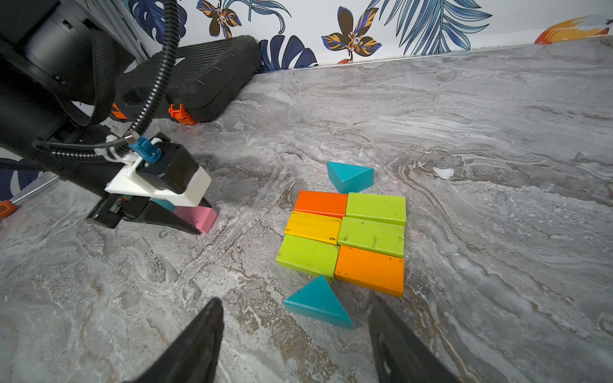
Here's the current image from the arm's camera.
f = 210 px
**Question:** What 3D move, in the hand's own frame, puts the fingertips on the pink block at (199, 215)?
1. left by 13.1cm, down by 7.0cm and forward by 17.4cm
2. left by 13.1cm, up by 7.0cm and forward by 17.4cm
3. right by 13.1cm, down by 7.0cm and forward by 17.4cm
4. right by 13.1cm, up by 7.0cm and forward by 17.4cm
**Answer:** 1

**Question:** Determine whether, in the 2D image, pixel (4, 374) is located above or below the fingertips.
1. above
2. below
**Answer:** 2

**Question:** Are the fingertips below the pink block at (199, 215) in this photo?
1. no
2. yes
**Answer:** 2

